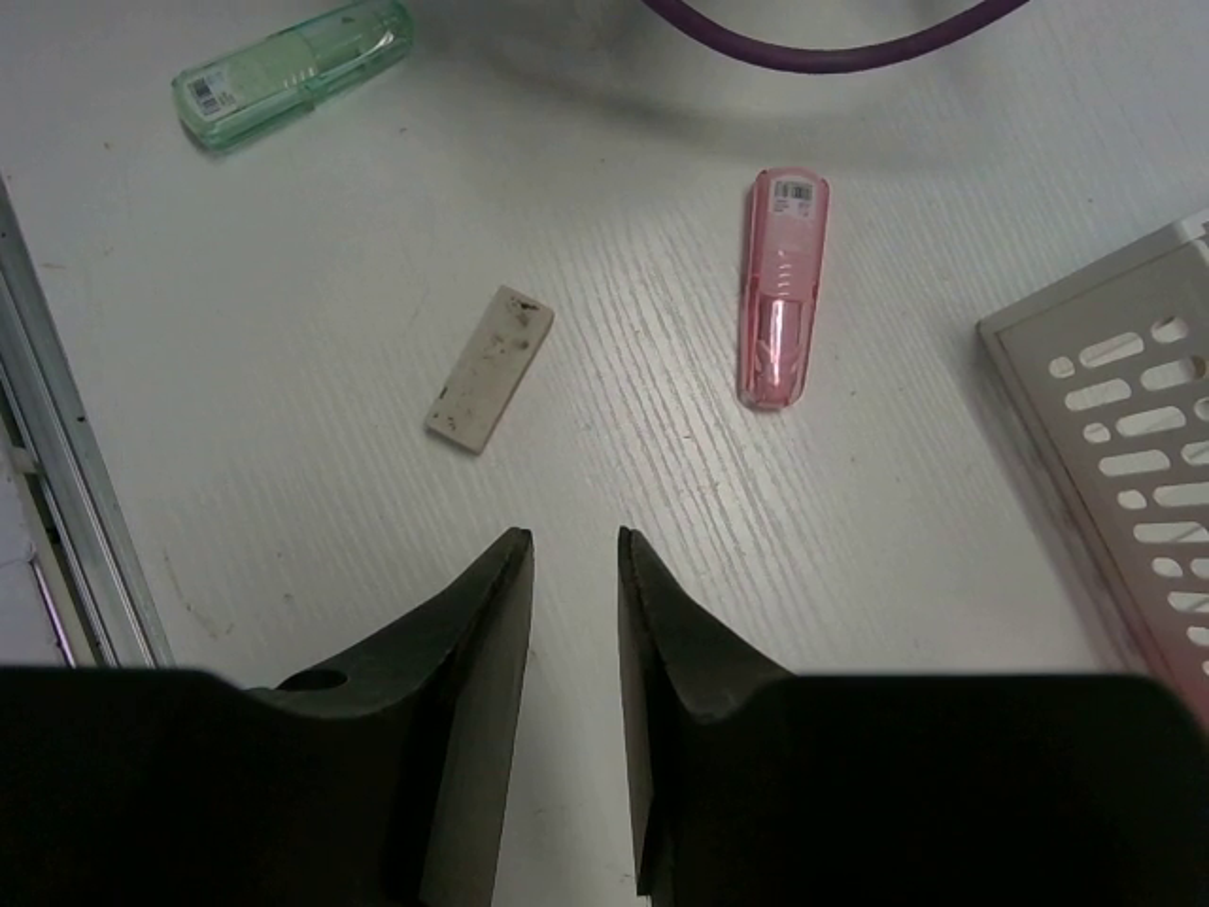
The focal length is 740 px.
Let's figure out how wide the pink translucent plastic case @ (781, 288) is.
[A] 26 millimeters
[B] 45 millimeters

[A] 26 millimeters

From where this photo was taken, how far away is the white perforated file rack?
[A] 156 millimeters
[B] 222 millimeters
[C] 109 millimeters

[B] 222 millimeters

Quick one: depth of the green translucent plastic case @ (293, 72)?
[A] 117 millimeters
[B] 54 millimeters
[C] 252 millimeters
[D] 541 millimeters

[C] 252 millimeters

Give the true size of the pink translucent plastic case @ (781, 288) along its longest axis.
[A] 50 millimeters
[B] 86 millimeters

[B] 86 millimeters

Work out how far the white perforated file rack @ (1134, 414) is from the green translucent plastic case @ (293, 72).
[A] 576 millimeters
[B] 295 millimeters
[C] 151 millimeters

[B] 295 millimeters

